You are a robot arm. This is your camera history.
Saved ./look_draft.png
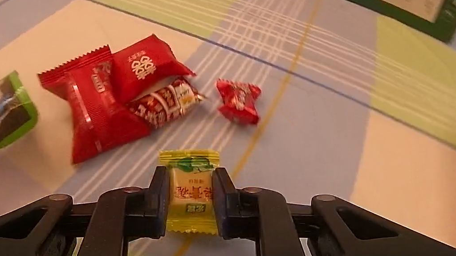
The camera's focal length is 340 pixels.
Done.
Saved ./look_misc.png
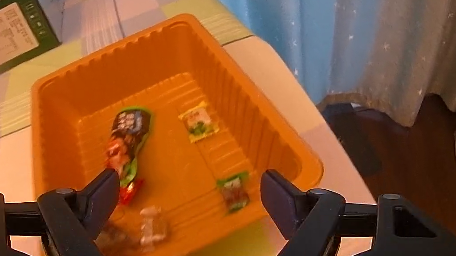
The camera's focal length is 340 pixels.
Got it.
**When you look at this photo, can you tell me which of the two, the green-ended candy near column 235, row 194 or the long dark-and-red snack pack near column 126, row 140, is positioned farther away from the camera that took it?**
The long dark-and-red snack pack.

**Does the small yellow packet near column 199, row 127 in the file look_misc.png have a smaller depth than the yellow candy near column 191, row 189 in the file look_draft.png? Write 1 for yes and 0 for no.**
0

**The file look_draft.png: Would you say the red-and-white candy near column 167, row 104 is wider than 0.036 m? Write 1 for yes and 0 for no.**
0

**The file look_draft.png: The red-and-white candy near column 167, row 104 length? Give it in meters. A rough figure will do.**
Roughly 0.04 m.

